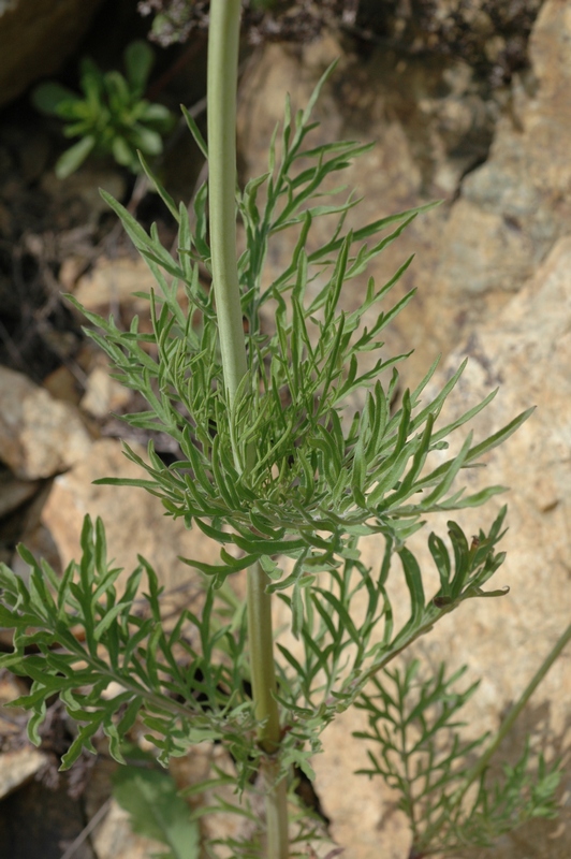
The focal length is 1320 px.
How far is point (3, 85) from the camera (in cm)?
63.1
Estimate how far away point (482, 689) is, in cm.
47.5
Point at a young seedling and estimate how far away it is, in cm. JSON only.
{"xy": [107, 113], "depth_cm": 61.8}
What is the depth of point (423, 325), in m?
0.590
